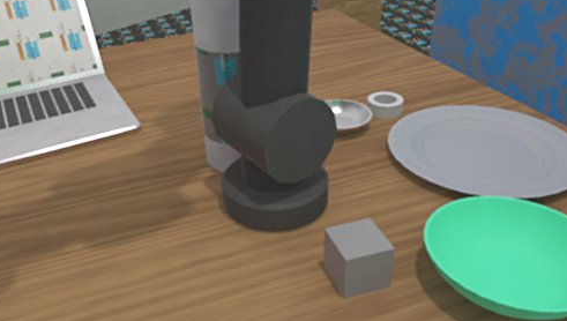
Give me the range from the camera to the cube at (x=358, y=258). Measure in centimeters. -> 46.1 centimeters
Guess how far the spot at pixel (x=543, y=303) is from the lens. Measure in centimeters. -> 47.2 centimeters
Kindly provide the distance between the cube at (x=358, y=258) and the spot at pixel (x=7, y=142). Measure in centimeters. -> 51.9 centimeters
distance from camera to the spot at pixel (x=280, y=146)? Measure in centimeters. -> 50.6 centimeters
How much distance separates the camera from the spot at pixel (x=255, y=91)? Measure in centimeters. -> 50.6 centimeters
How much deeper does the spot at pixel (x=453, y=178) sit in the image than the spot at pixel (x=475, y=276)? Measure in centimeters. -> 12.2 centimeters
